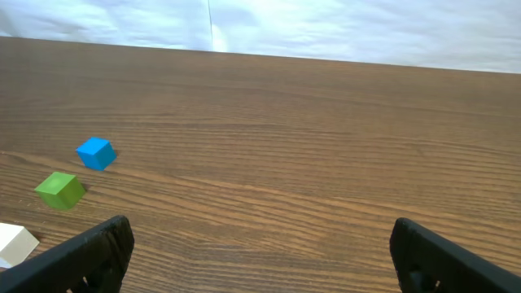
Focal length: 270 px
Input: Hit the green cube located at (60,190) from its right side, as seen in the image: would it move toward the picture's middle?
Output: no
Input: To lose sight of the green cube located at (60,190) as quickly as possible by panning, which way should the camera go, right or left?
Output: right
Input: Were the photo printed and hung upside down on a wall, which of the white cube located at (19,242) or the blue cube located at (96,153) would be seen nearer the ceiling?
Output: the white cube
